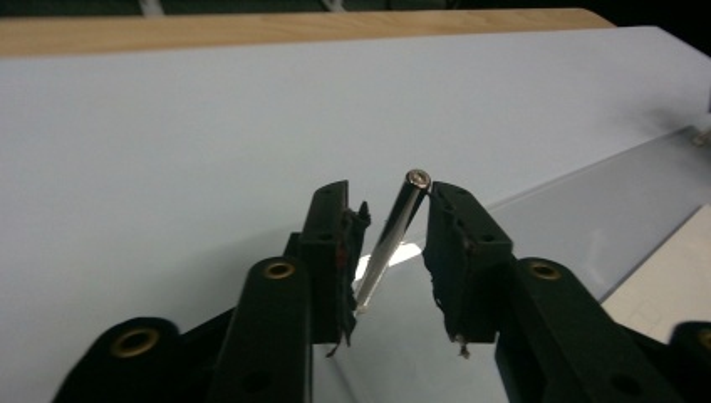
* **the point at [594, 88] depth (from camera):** 12.0 inches.
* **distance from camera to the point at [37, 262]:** 4.8 inches.
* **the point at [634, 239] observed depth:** 7.7 inches.
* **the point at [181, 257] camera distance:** 5.2 inches.
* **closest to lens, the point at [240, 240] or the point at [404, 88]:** The point at [240, 240].
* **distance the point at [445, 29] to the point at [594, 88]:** 5.7 inches.
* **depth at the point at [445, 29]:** 14.0 inches.
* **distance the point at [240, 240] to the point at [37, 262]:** 2.6 inches.
